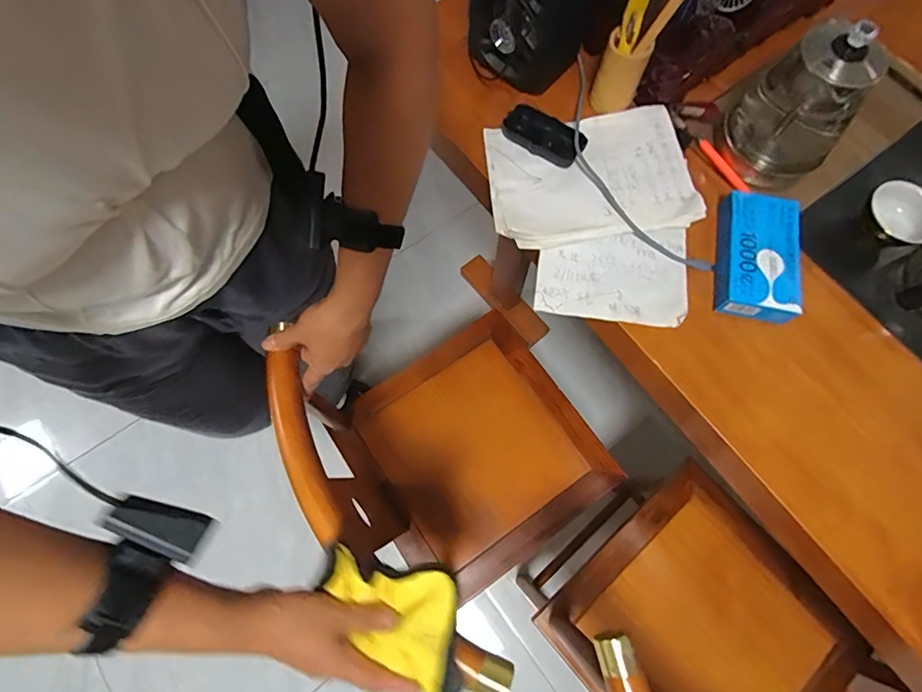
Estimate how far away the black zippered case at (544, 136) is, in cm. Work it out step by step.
Opposite edges: (504, 117), (577, 153)
True span ≈ 10.9 cm
Span in pixels = √((577 − 504)² + (153 − 117)²) = 81 px
Focal length ≈ 480 px
Distance from the camera = focal length × true span / span in pixels = 480 × 10.9 / 81 = 64.6 cm
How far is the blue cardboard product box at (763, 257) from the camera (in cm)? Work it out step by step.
Opposite edges: (755, 192), (758, 320)
True span ≈ 15.8 cm
Span in pixels = √((758 − 755)² + (320 − 192)²) = 128 px
Distance from the camera = focal length × true span / span in pixels = 480 × 15.8 / 128 = 59.2 cm
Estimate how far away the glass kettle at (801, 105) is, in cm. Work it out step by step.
Opposite edges: (874, 23), (735, 171)
True span ≈ 24.9 cm
Span in pixels = √((874 − 735)² + (171 − 23)²) = 203 px
Distance from the camera = focal length × true span / span in pixels = 480 × 24.9 / 203 = 58.9 cm
